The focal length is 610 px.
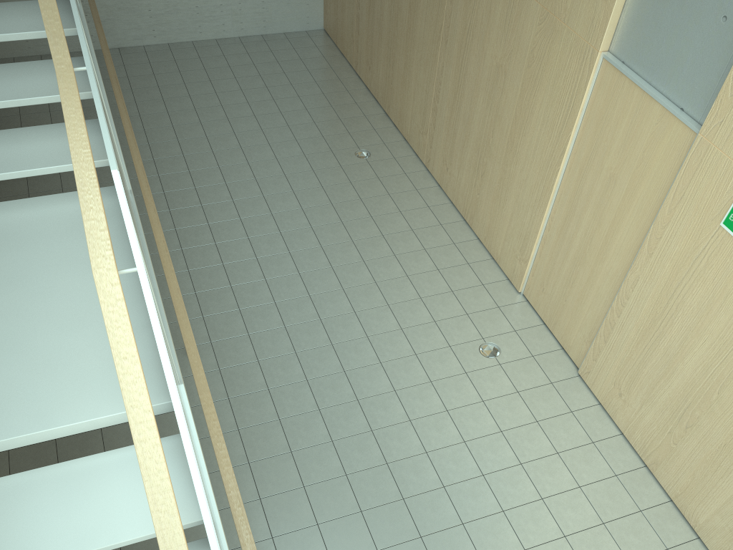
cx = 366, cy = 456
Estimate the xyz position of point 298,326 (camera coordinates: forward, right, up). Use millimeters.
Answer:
(5300, -596, 1134)

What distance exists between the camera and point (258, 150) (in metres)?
6.85

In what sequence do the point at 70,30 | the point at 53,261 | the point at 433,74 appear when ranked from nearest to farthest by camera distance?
the point at 53,261
the point at 70,30
the point at 433,74

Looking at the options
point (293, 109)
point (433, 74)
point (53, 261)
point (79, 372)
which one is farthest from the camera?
point (293, 109)

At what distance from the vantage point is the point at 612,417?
4.89m

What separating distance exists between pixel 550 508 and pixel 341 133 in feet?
17.3

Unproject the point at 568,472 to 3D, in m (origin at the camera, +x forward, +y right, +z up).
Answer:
(4.59, 1.53, -0.11)

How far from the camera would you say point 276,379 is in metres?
4.95

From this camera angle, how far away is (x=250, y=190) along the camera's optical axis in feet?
21.0

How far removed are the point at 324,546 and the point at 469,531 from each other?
1.01 meters

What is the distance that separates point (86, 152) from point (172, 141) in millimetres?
5091

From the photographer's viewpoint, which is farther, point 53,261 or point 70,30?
point 70,30

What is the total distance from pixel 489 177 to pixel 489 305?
3.97ft

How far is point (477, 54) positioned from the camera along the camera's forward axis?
534cm

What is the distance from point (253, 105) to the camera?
24.3ft

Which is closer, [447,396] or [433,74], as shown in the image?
[447,396]

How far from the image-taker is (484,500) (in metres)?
4.41

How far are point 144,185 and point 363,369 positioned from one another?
2296 mm

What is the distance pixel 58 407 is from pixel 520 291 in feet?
14.2

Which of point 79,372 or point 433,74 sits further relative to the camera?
point 433,74

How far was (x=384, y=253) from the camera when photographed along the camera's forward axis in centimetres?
594

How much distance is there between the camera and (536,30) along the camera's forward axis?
14.9ft

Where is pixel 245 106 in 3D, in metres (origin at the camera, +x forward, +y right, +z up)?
(7.39, -1.47, 4.26)
